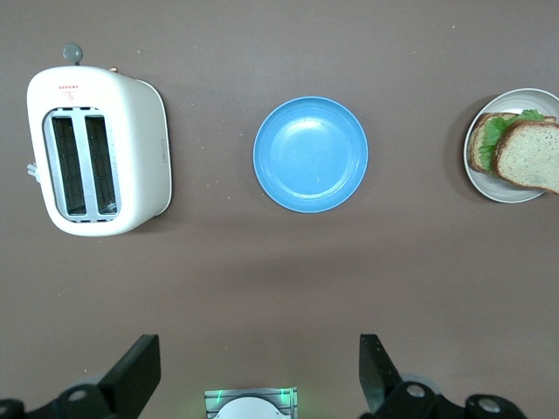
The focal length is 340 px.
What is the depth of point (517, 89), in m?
0.570
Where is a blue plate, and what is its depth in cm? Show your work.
Pixel: (311, 153)
Opposite edges: (310, 97), (310, 212)
Apparent size = 212 − 97 = 115 px
Real size ≈ 19.8 cm
Depth = focal length × real size / apparent size = 340 × 19.8 / 115 = 58.5 cm
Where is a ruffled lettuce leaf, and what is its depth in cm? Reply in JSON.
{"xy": [498, 126], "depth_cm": 57.0}
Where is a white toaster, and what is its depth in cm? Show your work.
Pixel: (98, 122)
Opposite edges: (91, 67), (110, 234)
Apparent size = √((110 − 91)² + (234 − 67)²) = 168 px
Real size ≈ 21.5 cm
Depth = focal length × real size / apparent size = 340 × 21.5 / 168 = 43.5 cm
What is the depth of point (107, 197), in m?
0.481
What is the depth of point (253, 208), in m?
0.624
